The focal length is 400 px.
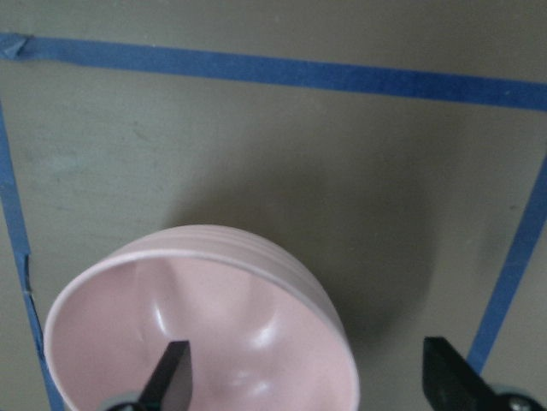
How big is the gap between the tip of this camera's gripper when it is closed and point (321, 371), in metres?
0.01

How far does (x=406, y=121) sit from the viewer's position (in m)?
0.15

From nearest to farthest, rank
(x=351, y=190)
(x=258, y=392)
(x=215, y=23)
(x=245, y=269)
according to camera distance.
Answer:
1. (x=245, y=269)
2. (x=215, y=23)
3. (x=351, y=190)
4. (x=258, y=392)

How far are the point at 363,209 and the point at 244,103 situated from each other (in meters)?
0.07

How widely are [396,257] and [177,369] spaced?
106 mm

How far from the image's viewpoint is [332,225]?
0.18 metres

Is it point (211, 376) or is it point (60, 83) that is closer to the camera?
point (60, 83)

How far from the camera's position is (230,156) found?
169 millimetres

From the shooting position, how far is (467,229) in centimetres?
17.1

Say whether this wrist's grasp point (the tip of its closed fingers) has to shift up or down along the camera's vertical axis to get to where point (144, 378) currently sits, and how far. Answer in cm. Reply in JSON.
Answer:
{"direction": "down", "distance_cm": 2.4}

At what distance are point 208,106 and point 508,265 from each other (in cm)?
14.8

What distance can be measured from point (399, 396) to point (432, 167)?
13.2 centimetres

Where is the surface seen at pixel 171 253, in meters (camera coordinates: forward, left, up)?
(0.129, 0.034, -0.015)

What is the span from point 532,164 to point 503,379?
117 millimetres

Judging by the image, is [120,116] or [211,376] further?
[211,376]

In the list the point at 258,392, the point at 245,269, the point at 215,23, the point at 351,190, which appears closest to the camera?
the point at 245,269

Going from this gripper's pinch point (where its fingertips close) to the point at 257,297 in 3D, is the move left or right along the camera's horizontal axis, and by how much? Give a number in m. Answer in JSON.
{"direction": "left", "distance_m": 0.020}

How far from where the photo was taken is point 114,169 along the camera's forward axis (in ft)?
0.58

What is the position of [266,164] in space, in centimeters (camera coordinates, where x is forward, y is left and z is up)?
(16.9, 0.4, 1.8)

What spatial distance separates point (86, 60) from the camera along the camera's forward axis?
0.16 metres

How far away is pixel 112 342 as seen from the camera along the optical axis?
17.9 cm

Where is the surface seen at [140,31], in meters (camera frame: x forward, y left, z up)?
(0.152, 0.051, 0.067)

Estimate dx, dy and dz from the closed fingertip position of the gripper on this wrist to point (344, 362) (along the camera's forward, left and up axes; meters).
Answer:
(-0.019, -0.013, 0.002)

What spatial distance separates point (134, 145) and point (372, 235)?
11.2cm

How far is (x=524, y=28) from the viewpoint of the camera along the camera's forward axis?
137mm

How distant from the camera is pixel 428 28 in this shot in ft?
0.46
